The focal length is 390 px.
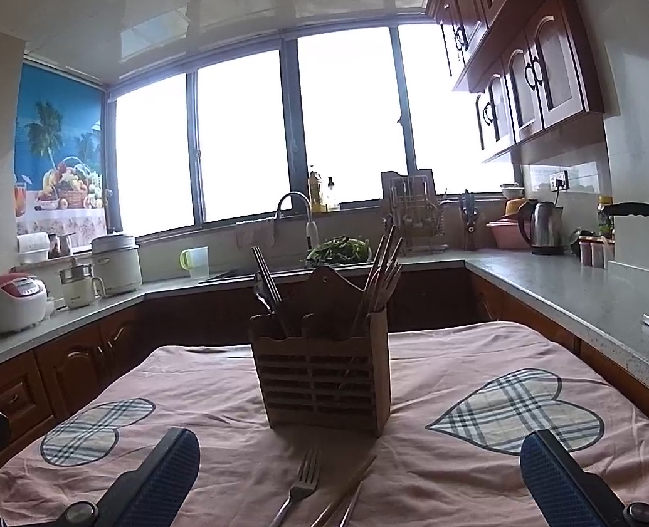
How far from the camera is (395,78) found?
2.164m

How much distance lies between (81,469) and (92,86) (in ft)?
8.991

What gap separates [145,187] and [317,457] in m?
2.529

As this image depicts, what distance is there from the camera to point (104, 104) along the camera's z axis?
2.325 metres

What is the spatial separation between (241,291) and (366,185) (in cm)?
103.7

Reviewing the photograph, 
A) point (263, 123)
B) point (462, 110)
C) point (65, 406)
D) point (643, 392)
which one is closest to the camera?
point (643, 392)

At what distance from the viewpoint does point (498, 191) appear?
2082mm

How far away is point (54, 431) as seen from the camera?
449 millimetres

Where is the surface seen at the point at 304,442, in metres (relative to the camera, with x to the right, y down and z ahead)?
(-0.025, 0.197, 0.394)

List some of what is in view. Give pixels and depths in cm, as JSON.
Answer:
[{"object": "metal fork", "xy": [281, 516], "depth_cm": 27.2}, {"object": "pink tablecloth", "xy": [444, 516], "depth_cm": 24.3}, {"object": "kettle", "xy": [541, 227], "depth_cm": 141.6}, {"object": "wooden utensil holder", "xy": [323, 375], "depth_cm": 40.8}]

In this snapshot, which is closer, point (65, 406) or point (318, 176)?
point (65, 406)

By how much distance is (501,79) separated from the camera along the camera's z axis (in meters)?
1.422

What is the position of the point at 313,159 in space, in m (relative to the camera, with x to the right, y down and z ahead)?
(-0.074, -0.629, 2.276)

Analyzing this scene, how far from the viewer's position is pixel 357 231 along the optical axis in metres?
2.043

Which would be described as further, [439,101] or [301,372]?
[439,101]

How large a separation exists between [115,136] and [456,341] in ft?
8.933

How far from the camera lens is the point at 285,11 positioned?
1.944 metres

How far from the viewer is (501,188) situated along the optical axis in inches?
79.17
